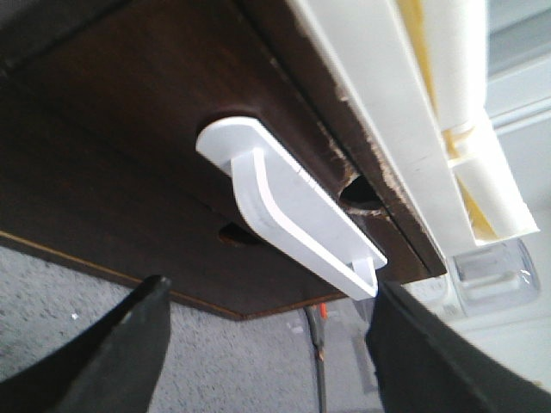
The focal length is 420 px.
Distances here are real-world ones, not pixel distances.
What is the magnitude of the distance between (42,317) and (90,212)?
81 millimetres

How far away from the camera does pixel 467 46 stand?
0.522 ft

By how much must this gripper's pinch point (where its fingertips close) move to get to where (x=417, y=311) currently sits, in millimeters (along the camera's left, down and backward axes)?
(-31, -6, 22)

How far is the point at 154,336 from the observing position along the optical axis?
3.81 inches

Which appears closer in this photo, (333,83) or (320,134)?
(333,83)

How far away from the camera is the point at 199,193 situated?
20.7 cm

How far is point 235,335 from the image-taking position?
42.9 centimetres

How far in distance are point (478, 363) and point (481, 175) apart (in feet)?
0.610

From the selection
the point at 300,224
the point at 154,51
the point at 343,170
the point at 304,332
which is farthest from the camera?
the point at 304,332

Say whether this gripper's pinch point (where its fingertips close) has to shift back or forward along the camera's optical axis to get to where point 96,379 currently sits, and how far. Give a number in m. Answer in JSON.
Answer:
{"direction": "back", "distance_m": 0.047}

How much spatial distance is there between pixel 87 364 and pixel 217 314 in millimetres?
347

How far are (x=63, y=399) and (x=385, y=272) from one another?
0.297 m

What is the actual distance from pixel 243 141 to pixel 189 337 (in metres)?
0.250

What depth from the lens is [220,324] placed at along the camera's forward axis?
0.411 meters

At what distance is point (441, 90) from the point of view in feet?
0.602

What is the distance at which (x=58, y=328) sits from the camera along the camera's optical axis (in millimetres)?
254

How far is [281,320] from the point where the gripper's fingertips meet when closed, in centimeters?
44.2

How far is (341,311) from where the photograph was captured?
769 mm

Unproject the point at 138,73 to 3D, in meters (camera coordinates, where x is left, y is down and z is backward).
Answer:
(0.045, -0.038, -0.141)

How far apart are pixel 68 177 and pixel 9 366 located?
0.114 meters

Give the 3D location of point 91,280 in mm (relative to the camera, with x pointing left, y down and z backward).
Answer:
(123, 61, -286)

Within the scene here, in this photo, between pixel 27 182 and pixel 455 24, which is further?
pixel 27 182

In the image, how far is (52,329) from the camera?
0.251m

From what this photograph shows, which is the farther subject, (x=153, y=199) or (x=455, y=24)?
(x=153, y=199)

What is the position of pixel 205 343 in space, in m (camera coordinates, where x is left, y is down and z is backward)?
(0.063, 0.138, -0.380)

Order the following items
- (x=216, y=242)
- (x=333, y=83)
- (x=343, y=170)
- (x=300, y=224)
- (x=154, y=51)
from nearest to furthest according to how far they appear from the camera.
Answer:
(x=154, y=51) < (x=333, y=83) < (x=343, y=170) < (x=300, y=224) < (x=216, y=242)

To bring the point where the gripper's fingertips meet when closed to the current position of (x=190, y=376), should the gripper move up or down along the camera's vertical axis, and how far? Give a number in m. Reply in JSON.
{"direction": "down", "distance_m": 0.121}
